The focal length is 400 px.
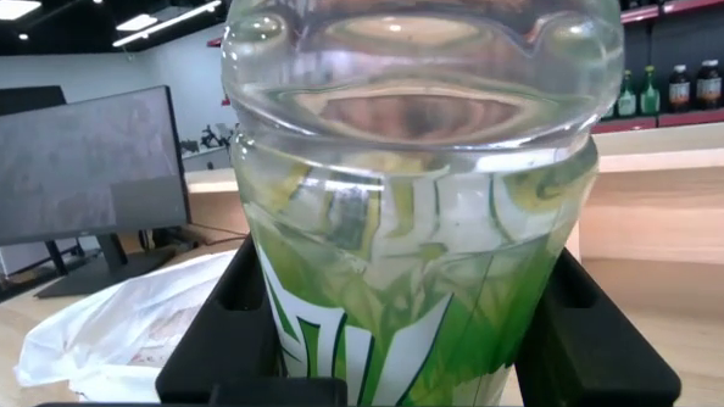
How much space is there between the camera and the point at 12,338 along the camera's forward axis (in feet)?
2.347

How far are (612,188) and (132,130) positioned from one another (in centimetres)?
88.5

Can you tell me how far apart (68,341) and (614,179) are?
76.9cm

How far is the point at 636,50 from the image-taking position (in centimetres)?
172.9

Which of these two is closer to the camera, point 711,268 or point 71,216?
point 711,268

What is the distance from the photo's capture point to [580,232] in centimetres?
58.4

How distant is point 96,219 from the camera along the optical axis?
868 millimetres

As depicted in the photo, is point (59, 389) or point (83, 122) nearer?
point (59, 389)

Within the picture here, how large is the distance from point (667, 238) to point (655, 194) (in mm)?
66

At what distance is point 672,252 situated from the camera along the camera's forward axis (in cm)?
53.5

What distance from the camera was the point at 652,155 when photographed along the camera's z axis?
41.4 centimetres

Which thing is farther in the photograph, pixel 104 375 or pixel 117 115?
pixel 117 115

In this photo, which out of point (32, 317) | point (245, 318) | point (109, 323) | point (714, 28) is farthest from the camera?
point (714, 28)

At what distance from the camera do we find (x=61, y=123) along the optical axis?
84.2 centimetres

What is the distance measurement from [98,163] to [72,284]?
10.92 inches

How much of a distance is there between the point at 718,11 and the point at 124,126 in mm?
2133

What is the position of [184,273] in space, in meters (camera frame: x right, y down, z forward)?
(-0.294, 0.117, 0.658)

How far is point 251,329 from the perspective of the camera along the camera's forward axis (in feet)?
0.265

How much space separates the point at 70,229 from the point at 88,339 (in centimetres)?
43.9

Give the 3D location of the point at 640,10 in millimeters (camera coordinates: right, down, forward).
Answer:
(1169, -812, 1648)

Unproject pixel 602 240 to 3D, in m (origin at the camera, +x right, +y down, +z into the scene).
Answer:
(0.351, 0.055, 0.572)

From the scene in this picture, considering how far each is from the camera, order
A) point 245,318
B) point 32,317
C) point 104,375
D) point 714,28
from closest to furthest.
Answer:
point 245,318
point 104,375
point 32,317
point 714,28

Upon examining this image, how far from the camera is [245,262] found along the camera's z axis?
101mm
